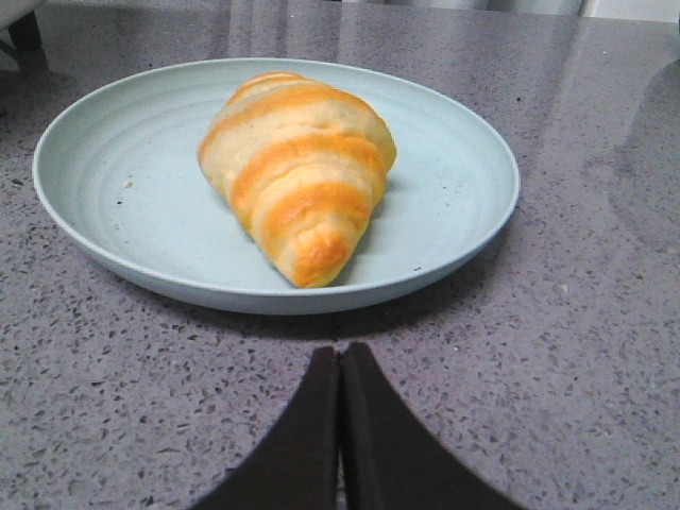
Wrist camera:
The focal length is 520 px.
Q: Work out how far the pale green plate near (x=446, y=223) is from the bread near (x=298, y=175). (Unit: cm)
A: 7.6 cm
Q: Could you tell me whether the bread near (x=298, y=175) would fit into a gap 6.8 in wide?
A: yes
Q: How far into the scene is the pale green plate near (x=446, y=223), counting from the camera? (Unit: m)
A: 0.232 m
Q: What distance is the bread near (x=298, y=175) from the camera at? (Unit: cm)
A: 19.2 cm
